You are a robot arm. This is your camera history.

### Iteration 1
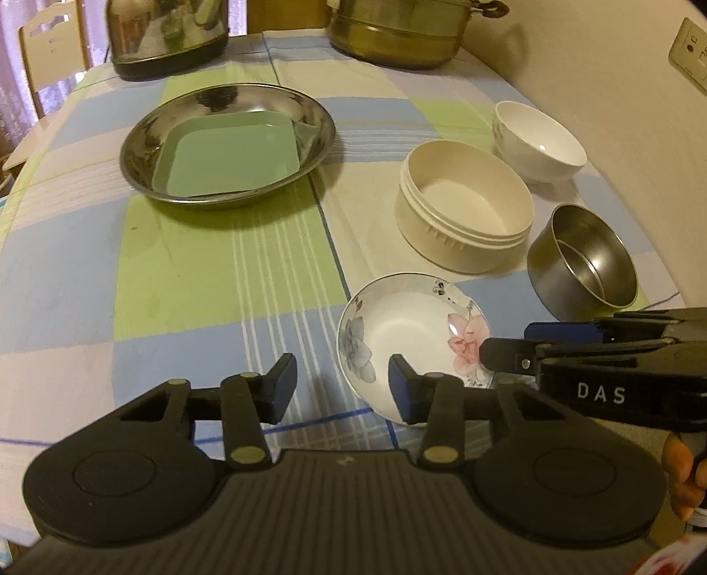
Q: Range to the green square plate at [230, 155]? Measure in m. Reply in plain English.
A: The green square plate at [230, 155] has a depth from the camera of 0.294 metres.
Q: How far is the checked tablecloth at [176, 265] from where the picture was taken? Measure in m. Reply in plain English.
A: The depth at the checked tablecloth at [176, 265] is 0.226 metres.
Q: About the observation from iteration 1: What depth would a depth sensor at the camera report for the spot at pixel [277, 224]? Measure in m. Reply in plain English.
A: The z-distance from the camera to the spot at pixel [277, 224] is 0.258 metres.
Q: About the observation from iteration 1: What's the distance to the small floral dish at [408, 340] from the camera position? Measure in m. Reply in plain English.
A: The depth of the small floral dish at [408, 340] is 0.212 metres.

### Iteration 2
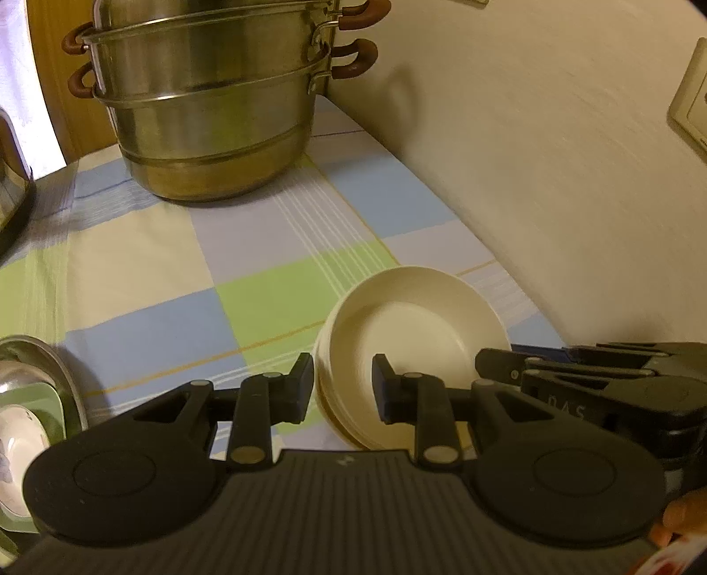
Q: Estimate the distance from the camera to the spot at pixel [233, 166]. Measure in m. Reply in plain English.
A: The spot at pixel [233, 166] lies at roughly 0.307 metres from the camera.
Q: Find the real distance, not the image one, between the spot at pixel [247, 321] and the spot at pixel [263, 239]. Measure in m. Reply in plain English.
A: Going straight from the spot at pixel [247, 321] to the spot at pixel [263, 239] covers 0.094 metres.
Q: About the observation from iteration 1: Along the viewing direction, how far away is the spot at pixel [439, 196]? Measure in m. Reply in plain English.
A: The spot at pixel [439, 196] appears at a camera distance of 0.295 metres.
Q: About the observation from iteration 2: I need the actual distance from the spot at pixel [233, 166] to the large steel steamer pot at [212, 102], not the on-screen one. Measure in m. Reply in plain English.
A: The 3D distance between the spot at pixel [233, 166] and the large steel steamer pot at [212, 102] comes to 0.074 metres.
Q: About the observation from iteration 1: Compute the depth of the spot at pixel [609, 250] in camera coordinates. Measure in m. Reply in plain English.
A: The z-distance from the camera to the spot at pixel [609, 250] is 0.248 metres.
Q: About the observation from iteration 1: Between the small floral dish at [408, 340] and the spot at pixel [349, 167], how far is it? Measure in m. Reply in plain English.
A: The distance from the spot at pixel [349, 167] to the small floral dish at [408, 340] is 0.178 metres.
